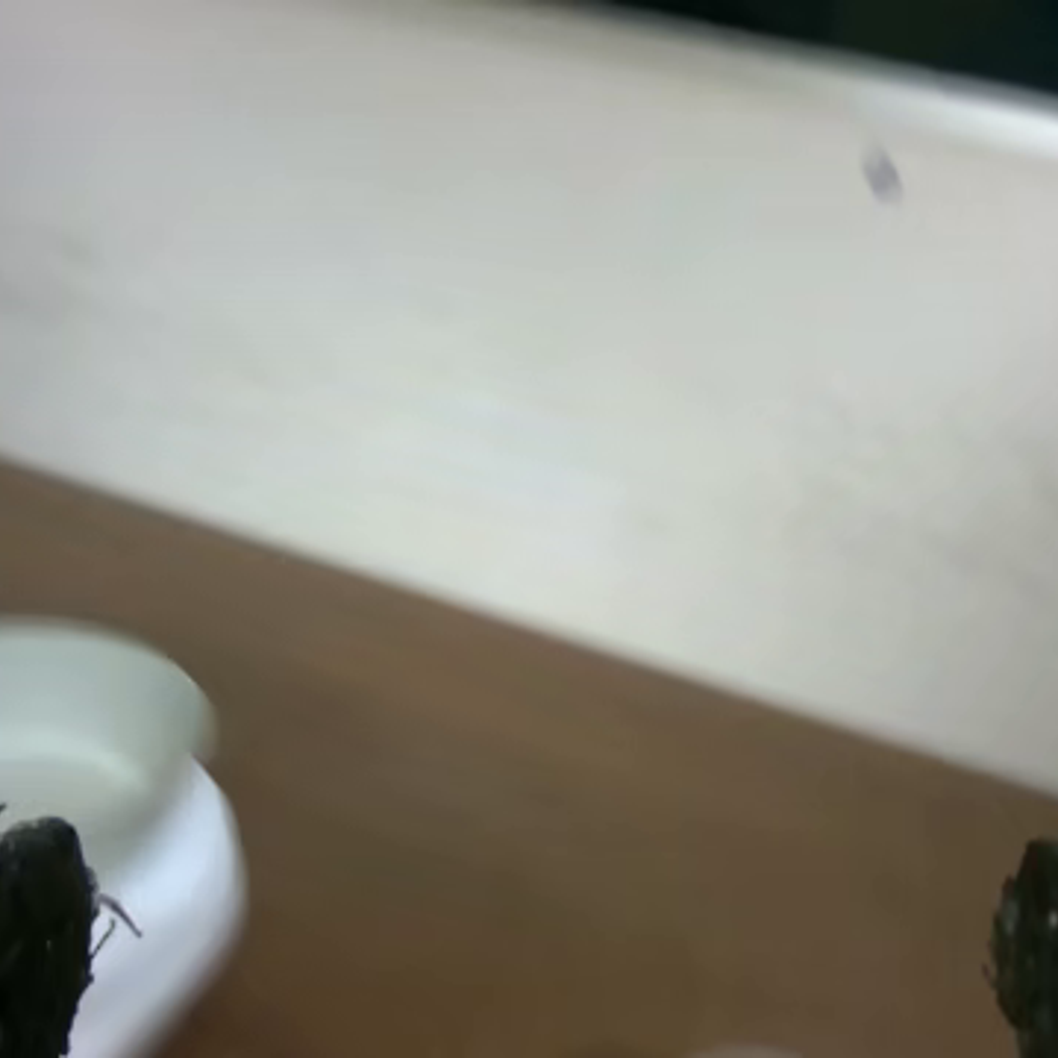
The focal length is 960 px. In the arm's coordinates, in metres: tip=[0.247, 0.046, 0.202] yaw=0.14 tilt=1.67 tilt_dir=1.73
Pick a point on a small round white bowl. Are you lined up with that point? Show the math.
Small round white bowl: at (27, 715)
Spot straight below the gripper: below the image
Gap right in the image ~ -0.174 m
Gap up in the image ~ 0.239 m
Image right, in the arm's axes = (cos(yaw), sin(yaw)) = (cos(0.14), sin(0.14)) = (0.990, 0.140)
Image up, in the arm's axes = (-sin(yaw), cos(yaw)) = (-0.140, 0.990)
Move = gap right * image right + gap up * image up = -0.174 * (0.990, 0.140) + 0.239 * (-0.140, 0.990) = (-0.206, 0.212) m
Target = tip + move = (0.247, 0.046) + (-0.206, 0.212) = (0.041, 0.258) m
Distance to move = sqrt((-0.206)**2 + 0.212**2) = 0.296 m
Lined up (within 0.02 m)? 0.296 >= 0.02, so no
